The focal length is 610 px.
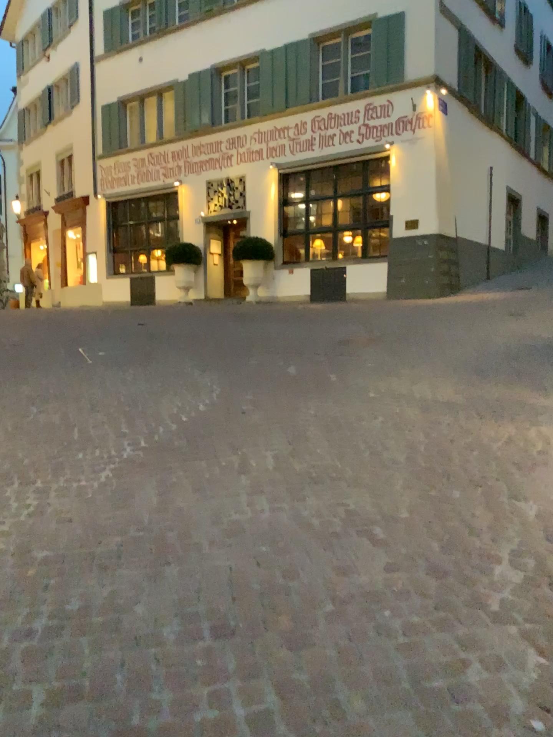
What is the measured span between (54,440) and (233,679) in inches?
105

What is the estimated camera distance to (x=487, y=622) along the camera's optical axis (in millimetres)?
2094

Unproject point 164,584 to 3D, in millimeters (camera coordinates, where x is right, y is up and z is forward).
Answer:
(-428, -863, 2348)

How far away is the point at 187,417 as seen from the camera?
4.57 meters

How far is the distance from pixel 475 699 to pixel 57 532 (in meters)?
1.90

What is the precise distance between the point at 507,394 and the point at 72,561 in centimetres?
361

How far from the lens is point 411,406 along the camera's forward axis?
469 cm

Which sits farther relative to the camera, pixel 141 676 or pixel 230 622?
pixel 230 622

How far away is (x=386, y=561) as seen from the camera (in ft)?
8.18

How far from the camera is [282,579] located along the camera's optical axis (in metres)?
2.38

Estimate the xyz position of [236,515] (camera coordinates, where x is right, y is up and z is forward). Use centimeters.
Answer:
(-19, -75, 294)

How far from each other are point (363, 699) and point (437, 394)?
11.3ft

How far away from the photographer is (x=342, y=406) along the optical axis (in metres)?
4.77

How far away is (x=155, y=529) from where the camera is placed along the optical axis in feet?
9.22

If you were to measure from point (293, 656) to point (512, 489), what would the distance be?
172cm

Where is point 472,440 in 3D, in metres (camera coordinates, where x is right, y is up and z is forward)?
(1.26, -0.51, 3.89)

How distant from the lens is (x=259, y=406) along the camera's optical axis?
4.86m

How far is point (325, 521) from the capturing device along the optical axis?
2863 millimetres

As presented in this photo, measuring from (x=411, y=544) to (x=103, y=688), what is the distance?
1.38 metres
